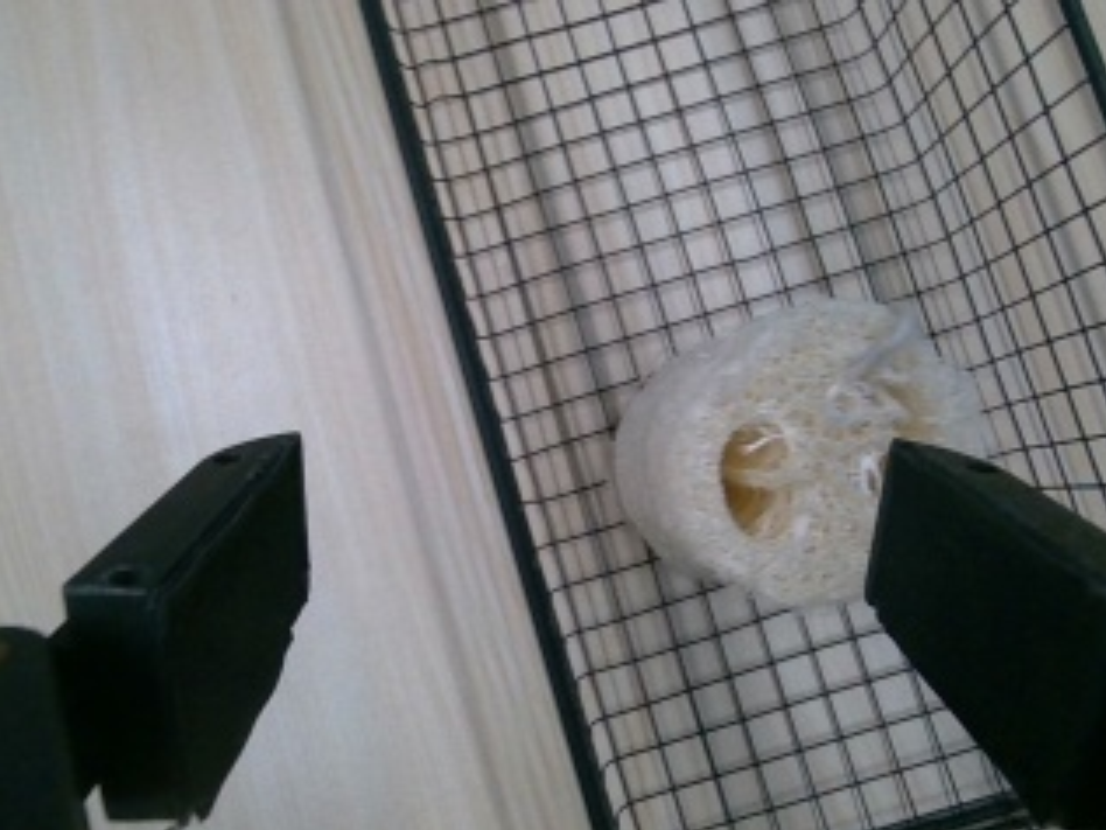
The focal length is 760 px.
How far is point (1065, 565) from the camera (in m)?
0.066
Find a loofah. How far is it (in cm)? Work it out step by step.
Location: (764, 422)
Endpoints: (687, 564), (900, 319)
Size in pixels = √((900 − 687)² + (564 − 319)²) = 325 px
Actual size ≈ 6.3 cm
Distance from the camera = focal length × actual size / size in pixels = 760 × 6.3 / 325 = 14.7 cm
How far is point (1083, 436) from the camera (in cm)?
22.2
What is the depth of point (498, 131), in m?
0.243
